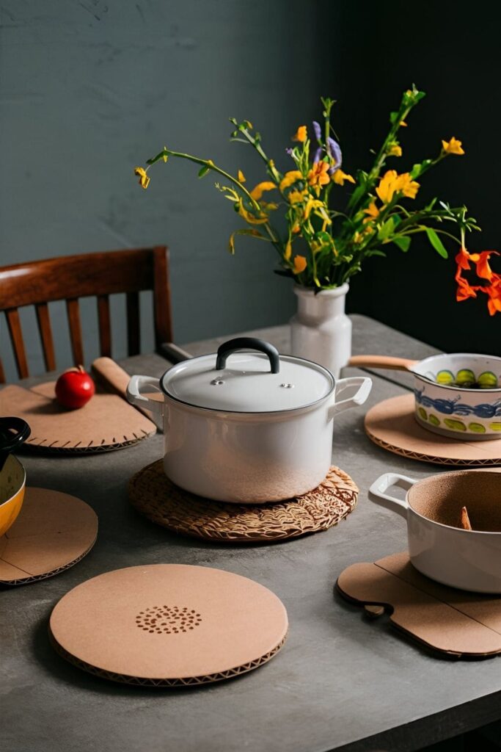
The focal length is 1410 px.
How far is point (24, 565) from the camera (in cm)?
168.0
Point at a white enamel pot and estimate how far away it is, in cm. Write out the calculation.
Position in the image: (249, 421)
Opposite edges: (129, 401), (366, 399)
Size in the image = √((366 − 129)² + (401 − 399)²) = 237 px
Real size ≈ 29.7 cm
Distance from the camera = focal length × real size / size in the image = 1410 × 29.7 / 237 = 176.7 cm
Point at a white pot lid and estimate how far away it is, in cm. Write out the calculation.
Position in the image: (247, 379)
Opposite edges: (161, 379), (334, 380)
Size in the image = √((334 − 161)² + (380 − 379)²) = 173 px
Real size ≈ 22.0 cm
Distance from the camera = focal length × real size / size in the image = 1410 × 22.0 / 173 = 179.3 cm
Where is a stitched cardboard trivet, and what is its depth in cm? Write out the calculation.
Position in the image: (169, 625)
Opposite edges: (50, 627), (286, 625)
Size in the image = √((286 − 50)² + (627 − 625)²) = 236 px
Real size ≈ 26.1 cm
Distance from the camera = focal length × real size / size in the image = 1410 × 26.1 / 236 = 155.9 cm
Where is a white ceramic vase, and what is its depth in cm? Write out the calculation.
Position in the image: (322, 327)
Opposite edges: (312, 289), (336, 377)
Size in the image = √((336 − 312)² + (377 − 289)²) = 91 px
Real size ≈ 14.1 cm
Distance from the camera = focal length × real size / size in the image = 1410 × 14.1 / 91 = 218.5 cm
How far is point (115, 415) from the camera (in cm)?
211.9
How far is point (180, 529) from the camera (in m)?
1.751
